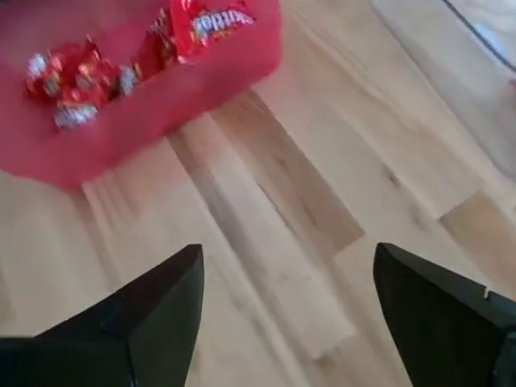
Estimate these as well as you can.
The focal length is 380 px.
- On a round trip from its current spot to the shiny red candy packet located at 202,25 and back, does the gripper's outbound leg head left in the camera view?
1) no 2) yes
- 2) yes
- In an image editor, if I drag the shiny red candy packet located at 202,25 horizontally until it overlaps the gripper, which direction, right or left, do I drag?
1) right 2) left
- 1) right
